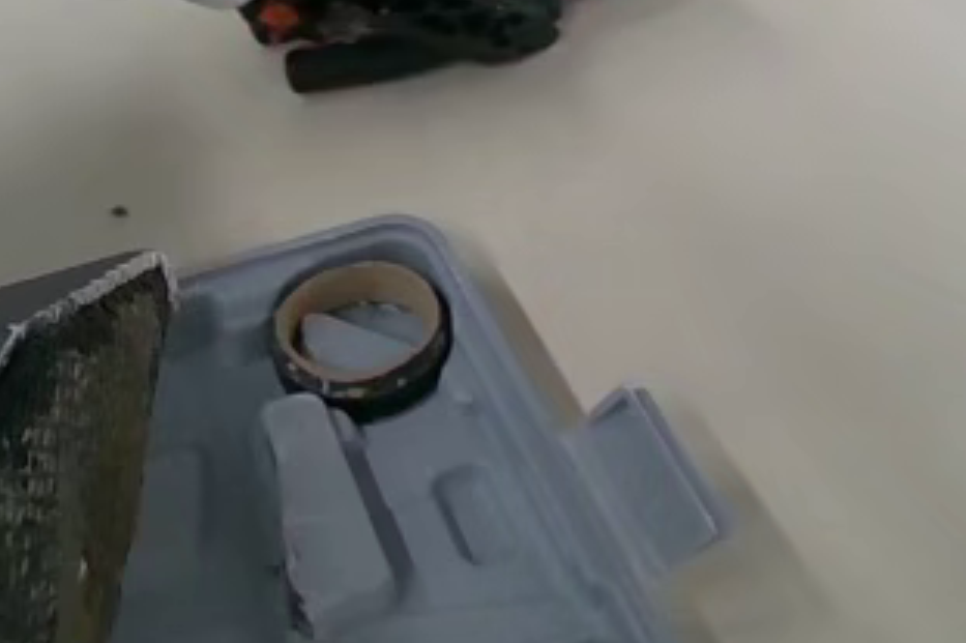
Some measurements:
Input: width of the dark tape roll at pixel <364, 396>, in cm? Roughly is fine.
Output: About 4 cm.
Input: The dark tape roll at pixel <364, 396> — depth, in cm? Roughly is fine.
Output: Looks like 28 cm.
